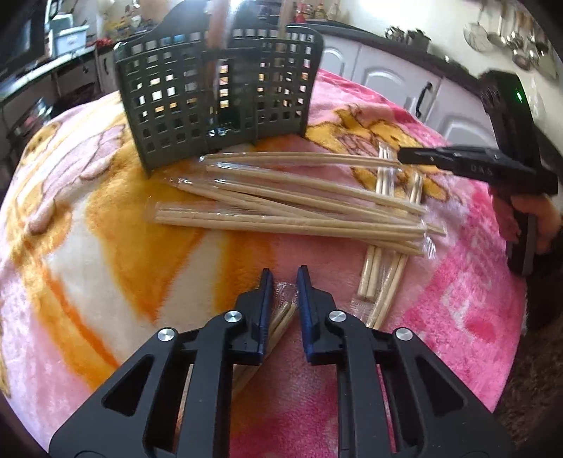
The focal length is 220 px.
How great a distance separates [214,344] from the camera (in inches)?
2.46

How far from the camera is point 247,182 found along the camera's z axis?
0.523ft

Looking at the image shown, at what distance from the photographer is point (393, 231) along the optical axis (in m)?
0.134

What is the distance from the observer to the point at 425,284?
0.126 m

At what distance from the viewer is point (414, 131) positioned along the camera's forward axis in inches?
12.07

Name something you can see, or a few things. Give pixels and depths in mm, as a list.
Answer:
- basket (217,94): 150 mm

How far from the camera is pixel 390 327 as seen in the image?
0.107m

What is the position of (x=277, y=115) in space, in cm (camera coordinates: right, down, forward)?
(-0.4, -10.7, 19.4)

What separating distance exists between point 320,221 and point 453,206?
0.585 feet

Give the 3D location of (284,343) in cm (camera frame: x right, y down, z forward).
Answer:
(0.2, 6.1, 10.0)

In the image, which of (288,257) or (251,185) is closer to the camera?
(288,257)

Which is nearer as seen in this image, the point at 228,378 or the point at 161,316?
the point at 228,378

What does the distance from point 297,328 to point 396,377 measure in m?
0.061

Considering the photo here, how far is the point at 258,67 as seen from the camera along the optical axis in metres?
0.143

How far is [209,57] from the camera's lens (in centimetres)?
11.8

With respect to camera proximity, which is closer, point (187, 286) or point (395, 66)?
point (187, 286)

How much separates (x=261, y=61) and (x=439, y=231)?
203mm

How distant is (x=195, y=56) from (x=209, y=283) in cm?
15.5
